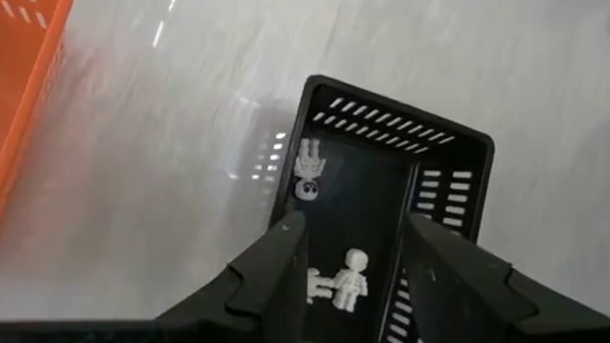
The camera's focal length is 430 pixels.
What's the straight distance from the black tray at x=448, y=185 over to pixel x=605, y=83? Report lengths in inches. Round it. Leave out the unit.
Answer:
8
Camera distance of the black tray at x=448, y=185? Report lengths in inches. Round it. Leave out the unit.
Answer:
10
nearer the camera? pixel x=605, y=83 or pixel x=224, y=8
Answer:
pixel x=224, y=8
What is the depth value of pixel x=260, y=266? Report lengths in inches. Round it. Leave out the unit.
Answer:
3
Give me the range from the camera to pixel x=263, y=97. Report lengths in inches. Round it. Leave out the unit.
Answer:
10
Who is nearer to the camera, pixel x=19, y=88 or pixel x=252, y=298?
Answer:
pixel x=252, y=298
